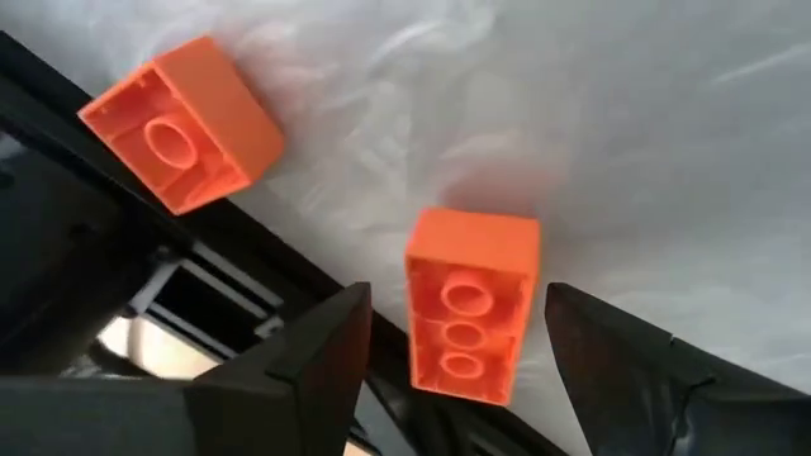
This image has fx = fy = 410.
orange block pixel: (472, 304)
